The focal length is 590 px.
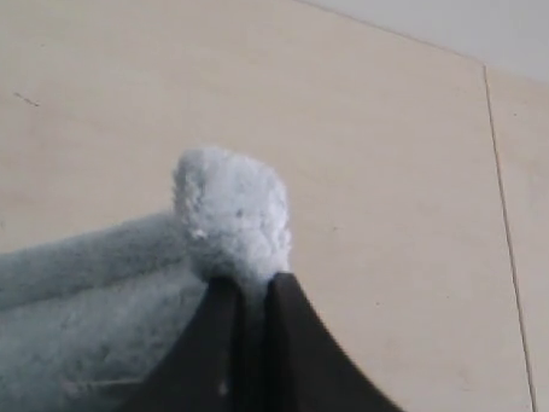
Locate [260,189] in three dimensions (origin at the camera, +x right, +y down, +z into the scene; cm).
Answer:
(-0.3, -0.3, 12.0)

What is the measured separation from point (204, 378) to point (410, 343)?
46.0cm

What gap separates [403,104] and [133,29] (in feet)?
0.971

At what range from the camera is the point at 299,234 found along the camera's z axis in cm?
52.1

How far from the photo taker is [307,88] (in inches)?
23.86

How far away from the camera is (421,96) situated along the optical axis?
666mm

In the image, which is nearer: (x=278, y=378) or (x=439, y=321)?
(x=278, y=378)

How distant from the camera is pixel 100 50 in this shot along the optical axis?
0.535m

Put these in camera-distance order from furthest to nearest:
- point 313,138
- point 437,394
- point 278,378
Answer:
point 313,138
point 437,394
point 278,378

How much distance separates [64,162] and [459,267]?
36.7 centimetres

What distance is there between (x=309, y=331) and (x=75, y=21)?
522 millimetres

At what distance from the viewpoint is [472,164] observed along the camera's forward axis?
2.105 ft

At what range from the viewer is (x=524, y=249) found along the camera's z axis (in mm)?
606

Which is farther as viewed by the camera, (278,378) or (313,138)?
(313,138)

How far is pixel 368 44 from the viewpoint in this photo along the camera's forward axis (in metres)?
0.673

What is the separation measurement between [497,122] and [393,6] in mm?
180

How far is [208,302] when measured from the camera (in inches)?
4.05

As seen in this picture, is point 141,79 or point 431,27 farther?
point 431,27

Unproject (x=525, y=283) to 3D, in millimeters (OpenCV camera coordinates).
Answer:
(238, 72, 586)

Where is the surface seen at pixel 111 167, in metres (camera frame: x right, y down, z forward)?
(-0.133, -0.032, 0.482)

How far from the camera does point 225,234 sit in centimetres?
11.4

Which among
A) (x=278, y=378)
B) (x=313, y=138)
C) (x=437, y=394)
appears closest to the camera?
(x=278, y=378)

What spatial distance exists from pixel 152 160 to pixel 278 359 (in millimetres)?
427
